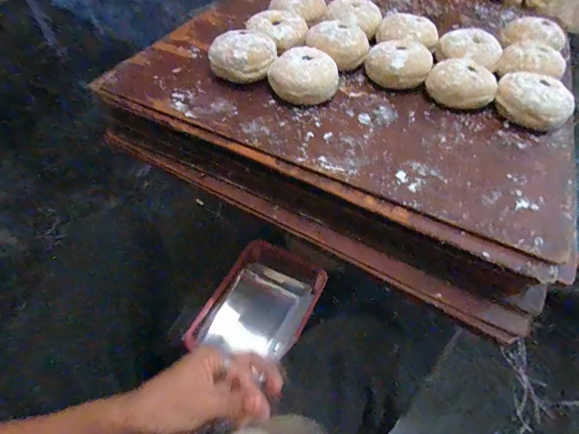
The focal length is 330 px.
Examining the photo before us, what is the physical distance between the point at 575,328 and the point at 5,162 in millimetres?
1565

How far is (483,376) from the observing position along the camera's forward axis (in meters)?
0.672

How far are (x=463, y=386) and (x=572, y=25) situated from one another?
168.5cm

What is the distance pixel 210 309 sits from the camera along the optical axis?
68.0cm

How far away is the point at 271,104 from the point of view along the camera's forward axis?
419mm

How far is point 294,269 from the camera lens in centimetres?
71.9

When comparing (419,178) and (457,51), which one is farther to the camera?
(457,51)

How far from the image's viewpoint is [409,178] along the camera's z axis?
1.167 ft

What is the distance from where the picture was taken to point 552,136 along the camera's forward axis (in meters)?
0.412

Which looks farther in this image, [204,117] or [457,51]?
[457,51]

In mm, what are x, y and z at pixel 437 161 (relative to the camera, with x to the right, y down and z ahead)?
(170, -63, 374)

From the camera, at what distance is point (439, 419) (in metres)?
0.648

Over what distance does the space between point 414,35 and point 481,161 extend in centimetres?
22.3

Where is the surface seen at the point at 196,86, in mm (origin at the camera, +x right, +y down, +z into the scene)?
(-124, -175, 435)

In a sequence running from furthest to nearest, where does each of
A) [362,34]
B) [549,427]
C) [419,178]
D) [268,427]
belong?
[549,427] > [362,34] > [419,178] > [268,427]

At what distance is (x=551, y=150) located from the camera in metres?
0.398

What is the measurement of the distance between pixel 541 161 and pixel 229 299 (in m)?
0.600

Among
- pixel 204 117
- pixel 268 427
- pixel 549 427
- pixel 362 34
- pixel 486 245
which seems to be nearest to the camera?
pixel 268 427

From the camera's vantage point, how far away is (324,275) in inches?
27.78

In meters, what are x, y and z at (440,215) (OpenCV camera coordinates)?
(0.153, -0.001, 0.331)

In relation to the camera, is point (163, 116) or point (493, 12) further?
point (493, 12)

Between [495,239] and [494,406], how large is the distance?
51.6 cm

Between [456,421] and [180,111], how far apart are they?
0.746m
